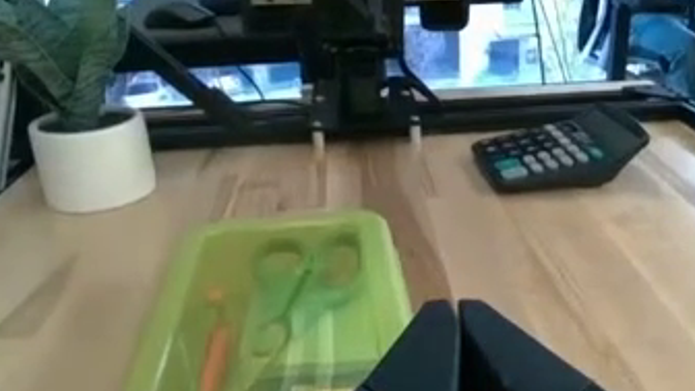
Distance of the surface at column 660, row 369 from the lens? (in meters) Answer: 0.361 meters
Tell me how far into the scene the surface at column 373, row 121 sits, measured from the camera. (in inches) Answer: 30.2 inches
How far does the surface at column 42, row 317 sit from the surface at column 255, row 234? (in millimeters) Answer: 154 millimeters
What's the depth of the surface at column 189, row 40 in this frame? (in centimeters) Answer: 79.2 centimeters
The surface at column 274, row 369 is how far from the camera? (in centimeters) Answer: 36.8 centimeters
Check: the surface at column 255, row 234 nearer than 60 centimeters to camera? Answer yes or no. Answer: Yes
